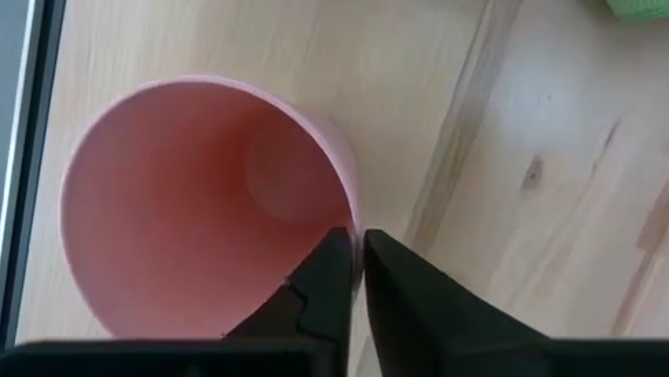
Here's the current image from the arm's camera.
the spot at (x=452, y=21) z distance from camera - 21.7 cm
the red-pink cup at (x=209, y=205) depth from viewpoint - 17.4 cm
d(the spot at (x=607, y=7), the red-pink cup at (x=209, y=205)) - 23.1 cm
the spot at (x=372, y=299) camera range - 9.3 cm
